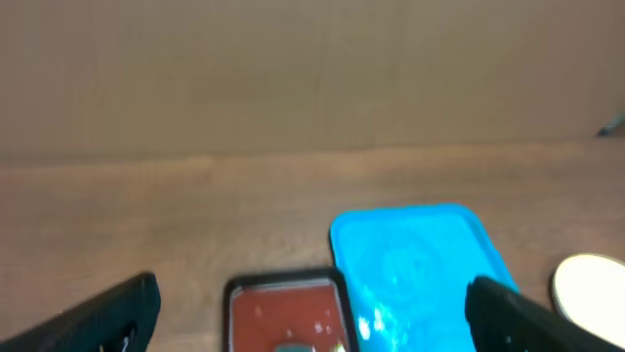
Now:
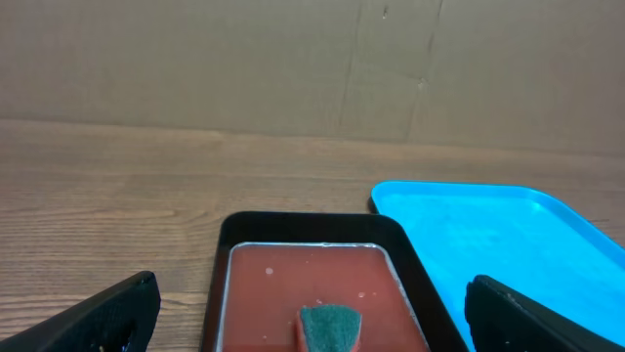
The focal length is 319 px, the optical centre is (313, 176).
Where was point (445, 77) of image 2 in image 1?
[405, 98]
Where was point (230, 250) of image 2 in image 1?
[230, 296]
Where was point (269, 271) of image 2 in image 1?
[258, 313]
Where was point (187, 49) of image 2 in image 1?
[169, 100]
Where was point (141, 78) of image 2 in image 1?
[133, 125]
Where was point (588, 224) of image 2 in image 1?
[490, 243]
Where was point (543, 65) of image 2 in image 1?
[495, 80]
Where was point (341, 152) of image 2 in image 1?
[312, 171]
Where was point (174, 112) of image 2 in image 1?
[166, 146]
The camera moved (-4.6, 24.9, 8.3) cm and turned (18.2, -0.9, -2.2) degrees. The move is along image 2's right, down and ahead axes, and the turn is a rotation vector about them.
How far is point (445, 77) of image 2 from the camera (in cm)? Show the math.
In image 1: (405, 98)
Lens distortion: small
Without the rotation = (405, 98) rotated by (-18.2, 0.9, 2.2) degrees = (409, 204)
Shift in y = 204 − 77 = 127 px
Pixels from centre = 204 − 176 = 28 px
Depth = (focal length × move down − pixels from centre × move ahead) / shift = (319 × 24.9 − 28 × 8.3) / 127 = (7943.1 − 232.4) / 127 = 7710.7 / 127 = 60.7 cm
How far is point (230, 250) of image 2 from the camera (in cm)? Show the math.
In image 1: (230, 296)
Lens distortion: small
Without the rotation = (230, 296) rotated by (-18.2, 0.9, 2.2) degrees = (212, 427)
Shift in y = 427 − 250 = 177 px
Pixels from centre = 427 − 176 = 251 px
Depth = (focal length × move down − pixels from centre × move ahead) / shift = (319 × 24.9 − 251 × 8.3) / 177 = (7943.1 − 2083.3) / 177 = 5859.8 / 177 = 33.1 cm
